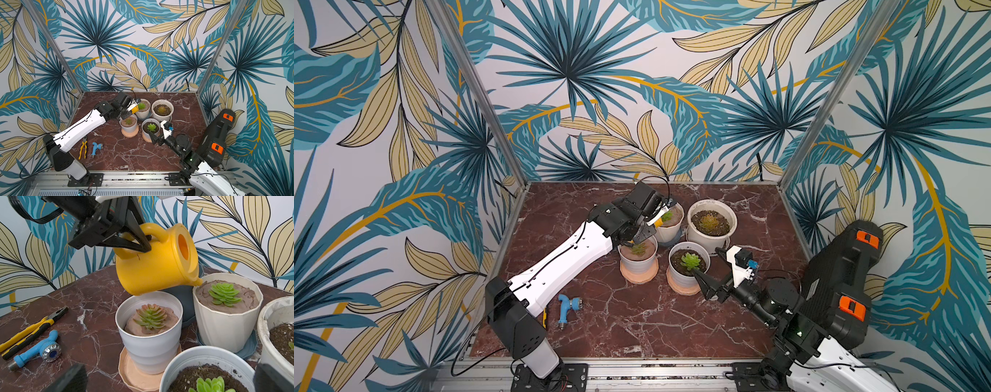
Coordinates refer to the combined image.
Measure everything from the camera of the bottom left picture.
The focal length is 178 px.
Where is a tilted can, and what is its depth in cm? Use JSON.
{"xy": [153, 268], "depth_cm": 28.0}
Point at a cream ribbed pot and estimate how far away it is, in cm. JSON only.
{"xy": [227, 324], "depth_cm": 32.0}
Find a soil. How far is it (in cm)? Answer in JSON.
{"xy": [246, 298], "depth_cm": 37.7}
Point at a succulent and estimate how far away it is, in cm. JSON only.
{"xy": [223, 293], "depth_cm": 36.4}
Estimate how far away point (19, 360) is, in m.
0.395
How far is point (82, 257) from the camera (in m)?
0.776
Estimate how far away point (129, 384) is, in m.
0.348
